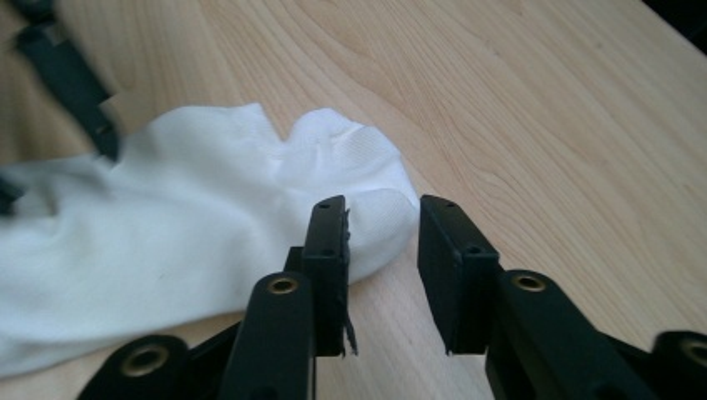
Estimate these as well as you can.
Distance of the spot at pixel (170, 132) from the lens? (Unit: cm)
approx. 12.7 cm
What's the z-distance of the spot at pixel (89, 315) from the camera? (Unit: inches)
approx. 3.7 in
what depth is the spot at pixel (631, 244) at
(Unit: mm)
approx. 196 mm
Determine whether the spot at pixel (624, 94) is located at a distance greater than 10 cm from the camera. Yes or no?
yes
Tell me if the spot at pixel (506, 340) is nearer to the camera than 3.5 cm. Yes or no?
no
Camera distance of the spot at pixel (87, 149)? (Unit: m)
approx. 0.147 m
